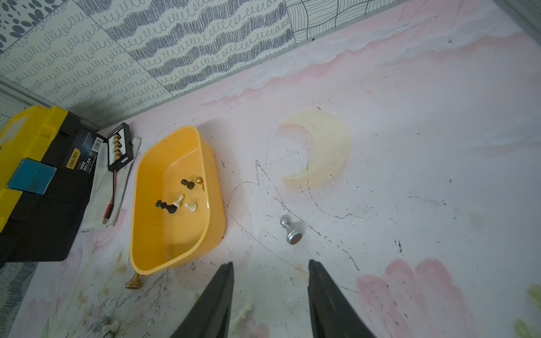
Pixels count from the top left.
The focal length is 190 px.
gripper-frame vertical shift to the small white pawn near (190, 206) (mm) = down: 149
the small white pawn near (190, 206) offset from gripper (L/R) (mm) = left: 156
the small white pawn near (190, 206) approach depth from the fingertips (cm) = 24.1
